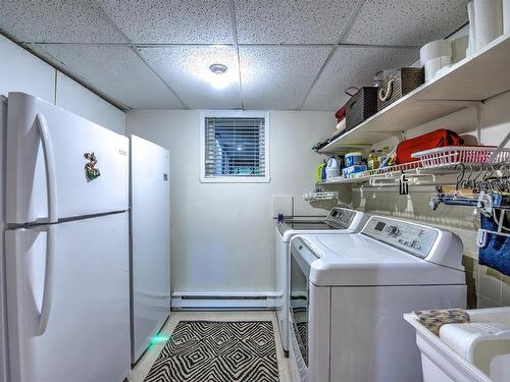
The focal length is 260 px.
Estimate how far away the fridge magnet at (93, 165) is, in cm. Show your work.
Edges: (87, 152), (94, 179)
Real size: about 15.1 cm
Apparent size = sqrt((94 - 87)^2 + (179 - 152)^2) = 28 px
Depth = focal length * real size / apparent size = 260 * 15.1 / 28 = 140.2 cm
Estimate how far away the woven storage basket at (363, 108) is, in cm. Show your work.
Edges: (377, 87), (347, 129)
Real size: about 33.5 cm
Apparent size = sqrt((377 - 347)^2 + (129 - 87)^2) = 52 px
Depth = focal length * real size / apparent size = 260 * 33.5 / 52 = 167.5 cm
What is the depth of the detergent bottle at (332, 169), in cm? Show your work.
Edges: (332, 156), (332, 178)
Real size: about 20.7 cm
Apparent size = 178 - 156 = 22 px
Depth = focal length * real size / apparent size = 260 * 20.7 / 22 = 244.6 cm
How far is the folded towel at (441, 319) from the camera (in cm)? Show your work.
Edges: (417, 321), (470, 318)
Real size: about 17.6 cm
Apparent size = sqrt((470 - 417)^2 + (321 - 318)^2) = 53 px
Depth = focal length * real size / apparent size = 260 * 17.6 / 53 = 86.3 cm
